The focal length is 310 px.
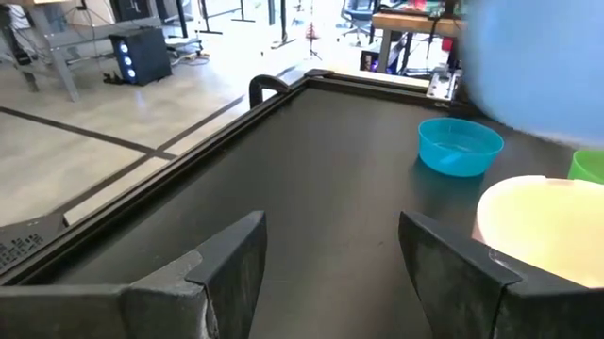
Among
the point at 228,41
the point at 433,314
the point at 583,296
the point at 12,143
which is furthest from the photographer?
the point at 228,41

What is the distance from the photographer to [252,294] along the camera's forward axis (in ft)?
0.291

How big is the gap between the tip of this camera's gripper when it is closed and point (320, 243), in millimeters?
226

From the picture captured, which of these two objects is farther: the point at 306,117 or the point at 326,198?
the point at 306,117

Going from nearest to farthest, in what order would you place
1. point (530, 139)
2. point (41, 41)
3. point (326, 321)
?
point (326, 321), point (530, 139), point (41, 41)

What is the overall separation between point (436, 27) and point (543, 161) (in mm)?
1281

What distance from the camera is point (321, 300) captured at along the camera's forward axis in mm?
271

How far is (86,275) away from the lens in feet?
0.960

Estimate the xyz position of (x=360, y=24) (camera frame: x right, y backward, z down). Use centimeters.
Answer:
(64.4, -349.4, -170.4)

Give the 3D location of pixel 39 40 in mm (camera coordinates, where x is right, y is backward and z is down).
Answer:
(-2256, -2567, -1114)

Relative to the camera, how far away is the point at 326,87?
710mm

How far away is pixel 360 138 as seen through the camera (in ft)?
1.713

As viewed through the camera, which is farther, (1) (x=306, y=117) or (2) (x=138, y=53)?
(2) (x=138, y=53)

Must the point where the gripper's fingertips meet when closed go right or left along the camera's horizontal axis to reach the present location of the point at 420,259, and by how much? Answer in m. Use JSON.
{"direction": "right", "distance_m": 0.024}

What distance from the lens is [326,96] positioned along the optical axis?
2.227ft

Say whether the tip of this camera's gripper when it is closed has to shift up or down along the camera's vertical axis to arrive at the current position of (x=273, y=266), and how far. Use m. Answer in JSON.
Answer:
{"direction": "down", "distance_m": 0.075}

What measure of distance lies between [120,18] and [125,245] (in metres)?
3.576

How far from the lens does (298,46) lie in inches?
153.24

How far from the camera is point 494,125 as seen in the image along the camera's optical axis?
22.39 inches

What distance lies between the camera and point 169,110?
244.7cm

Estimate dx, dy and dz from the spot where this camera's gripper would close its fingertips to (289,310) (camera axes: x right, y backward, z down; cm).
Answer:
(-2.4, -15.5, 10.1)

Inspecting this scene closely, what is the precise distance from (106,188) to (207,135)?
2.333 ft

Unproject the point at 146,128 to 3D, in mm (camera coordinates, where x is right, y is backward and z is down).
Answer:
(-1137, -2184, -312)

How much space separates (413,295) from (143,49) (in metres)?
3.252

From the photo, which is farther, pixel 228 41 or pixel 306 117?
pixel 228 41

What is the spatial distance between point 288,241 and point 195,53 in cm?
385.0

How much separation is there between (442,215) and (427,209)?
17 mm
